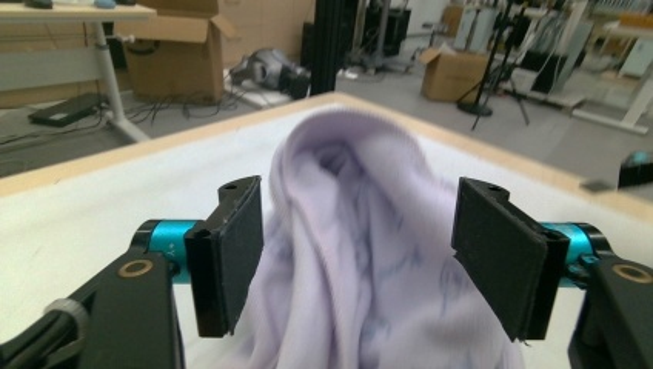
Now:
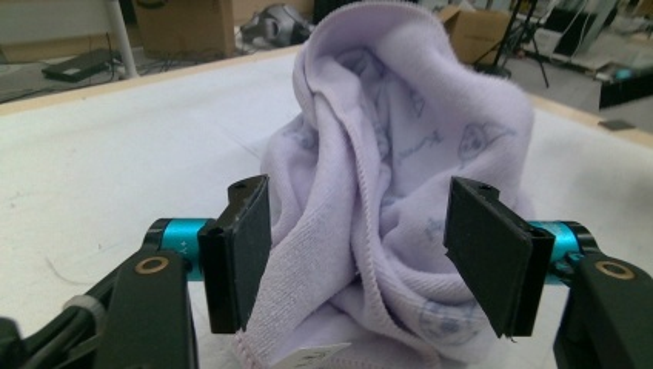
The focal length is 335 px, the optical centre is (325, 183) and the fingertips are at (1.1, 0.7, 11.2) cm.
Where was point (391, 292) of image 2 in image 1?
out of view
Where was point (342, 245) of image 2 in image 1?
out of view
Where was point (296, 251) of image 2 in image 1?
out of view
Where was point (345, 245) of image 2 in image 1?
out of view
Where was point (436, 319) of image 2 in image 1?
out of view
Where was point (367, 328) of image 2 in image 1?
out of view
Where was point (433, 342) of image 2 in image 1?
out of view
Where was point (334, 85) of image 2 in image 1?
[311, 193]
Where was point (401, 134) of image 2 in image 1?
[381, 245]
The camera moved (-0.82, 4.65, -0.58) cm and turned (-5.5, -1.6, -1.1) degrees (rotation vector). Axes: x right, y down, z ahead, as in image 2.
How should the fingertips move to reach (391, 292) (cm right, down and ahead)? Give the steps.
In image 1: out of view, so can't triangulate
Depth ≈ 13.5 cm
Right of the camera = (x − centre x) × depth ÷ focal length = (391 − 325) × 13.5 ÷ 335 = 2.7 cm
Down from the camera = (y − centre y) × depth ÷ focal length = (292 − 183) × 13.5 ÷ 335 = 4.4 cm
Offset = (right, down, depth) − fingertips = (2.7, 4.4, 13.5) − (1.1, 0.7, 11.2) = (1.6, 3.7, 2.3) cm
Between the fingers? no
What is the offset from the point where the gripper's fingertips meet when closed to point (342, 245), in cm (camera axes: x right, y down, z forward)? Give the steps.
In image 1: out of view, so can't triangulate
Depth ≈ 15.0 cm
Right of the camera = (x − centre x) × depth ÷ focal length = (342 − 325) × 15.0 ÷ 335 = 0.8 cm
Down from the camera = (y − centre y) × depth ÷ focal length = (245 − 183) × 15.0 ÷ 335 = 2.8 cm
Offset = (right, down, depth) − fingertips = (0.8, 2.8, 15.0) − (1.1, 0.7, 11.2) = (-0.3, 2.1, 3.8) cm
Between the fingers? no
